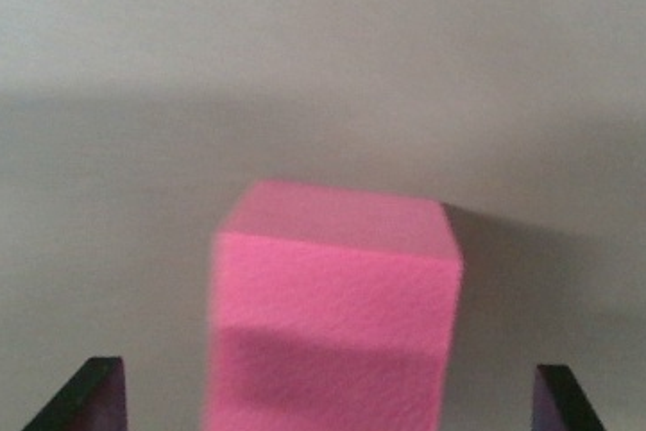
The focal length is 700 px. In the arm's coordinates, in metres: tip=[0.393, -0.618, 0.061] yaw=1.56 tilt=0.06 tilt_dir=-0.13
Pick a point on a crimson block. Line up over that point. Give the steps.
Crimson block: at (330, 326)
Going straight down, the gripper lands at: (332, 387)
Gap right in the picture ≈ 0.000 m
Gap up in the picture ≈ 0.016 m
Picture right, in the arm's axes = (cos(yaw), sin(yaw)) = (cos(1.56), sin(1.56)) = (0.011, 1.000)
Picture up, in the arm's axes = (-sin(yaw), cos(yaw)) = (-1.000, 0.011)
Move = gap right × picture right + gap up × picture up = 0.000 × (0.011, 1.000) + 0.016 × (-1.000, 0.011) = (-0.016, 0.000) m
Goal = tip + move = (0.393, -0.618) + (-0.016, 0.000) = (0.377, -0.618) m
Length of the move = √((-0.016)² + 0.000²) = 0.016 m
Lined up to begin with (within 0.02 m)? 0.016 < 0.02, so yes
